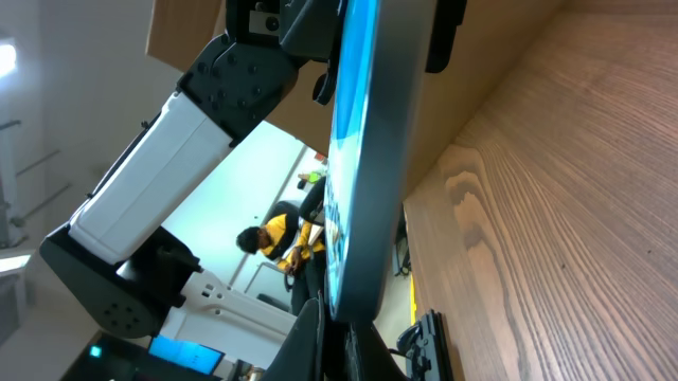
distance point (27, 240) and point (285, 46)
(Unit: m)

approx. 3.91 metres

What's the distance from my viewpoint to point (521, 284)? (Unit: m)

approx. 0.42 metres

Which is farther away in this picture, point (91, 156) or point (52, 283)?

point (52, 283)

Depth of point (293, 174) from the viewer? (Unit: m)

approx. 2.52 metres

